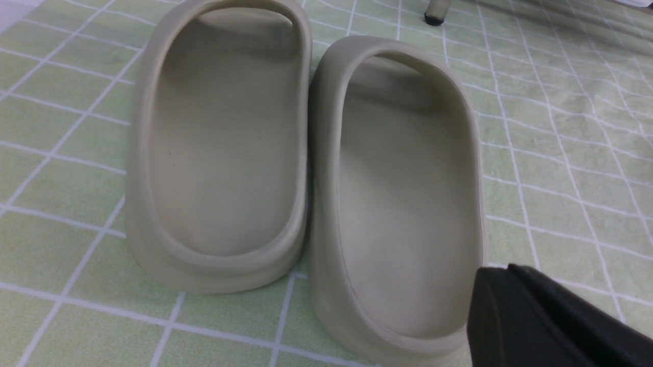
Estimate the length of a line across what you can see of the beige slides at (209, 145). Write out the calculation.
Real size ~ 8.8 cm
Endpoints: (130, 143), (306, 148)
Size in the image = sqrt((306 - 130)**2 + (148 - 143)**2) = 176 px
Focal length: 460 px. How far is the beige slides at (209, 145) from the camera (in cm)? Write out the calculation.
Depth = focal length * real size / size in the image = 460 * 8.8 / 176 = 23.0 cm
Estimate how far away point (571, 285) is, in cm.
27.5
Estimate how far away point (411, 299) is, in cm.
21.9
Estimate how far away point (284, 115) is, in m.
0.275
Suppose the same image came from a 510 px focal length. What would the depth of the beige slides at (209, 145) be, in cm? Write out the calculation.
Depth = focal length * real size / size in the image = 510 * 8.8 / 176 = 25.5 cm
